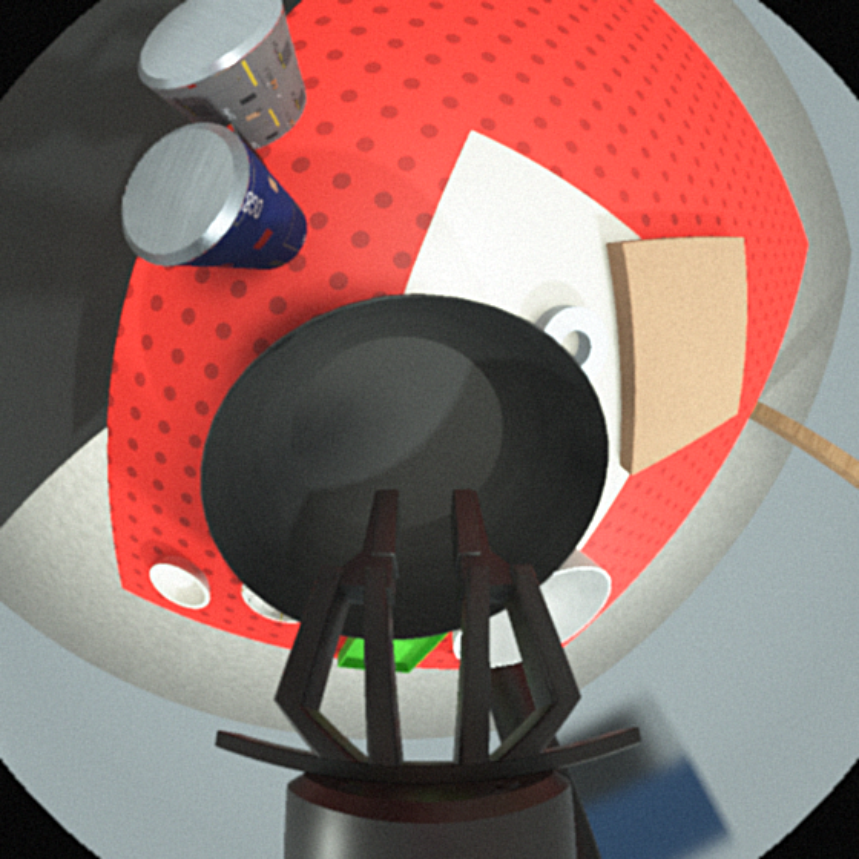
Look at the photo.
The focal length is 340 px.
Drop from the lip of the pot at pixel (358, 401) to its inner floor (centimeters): 10.0
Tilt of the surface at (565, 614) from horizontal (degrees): 78
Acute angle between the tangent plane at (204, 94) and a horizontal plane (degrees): 90
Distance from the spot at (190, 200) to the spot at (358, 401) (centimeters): 18.5
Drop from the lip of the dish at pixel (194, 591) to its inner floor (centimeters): 1.8
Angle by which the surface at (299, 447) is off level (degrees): 1
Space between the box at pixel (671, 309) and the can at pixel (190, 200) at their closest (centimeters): 23.4
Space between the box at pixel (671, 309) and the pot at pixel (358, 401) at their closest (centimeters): 10.4
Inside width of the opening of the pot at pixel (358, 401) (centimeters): 24.1
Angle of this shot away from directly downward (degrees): 27
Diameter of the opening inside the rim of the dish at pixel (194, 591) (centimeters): 6.7
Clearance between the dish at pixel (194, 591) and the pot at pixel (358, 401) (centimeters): 15.0
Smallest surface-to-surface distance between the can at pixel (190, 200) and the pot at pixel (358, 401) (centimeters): 4.1
